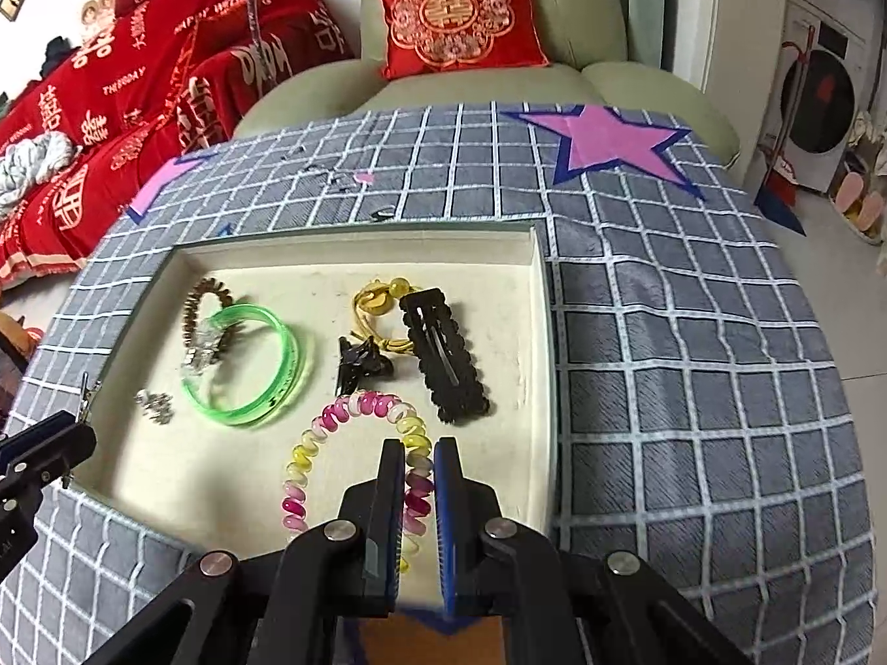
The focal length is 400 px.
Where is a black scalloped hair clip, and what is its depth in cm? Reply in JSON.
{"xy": [457, 393], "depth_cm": 20.7}
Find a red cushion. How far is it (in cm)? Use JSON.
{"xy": [464, 15], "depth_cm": 70.7}
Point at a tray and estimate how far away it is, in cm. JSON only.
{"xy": [202, 481], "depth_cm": 20.3}
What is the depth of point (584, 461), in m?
0.183
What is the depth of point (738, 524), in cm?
14.5
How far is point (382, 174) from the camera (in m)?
0.349
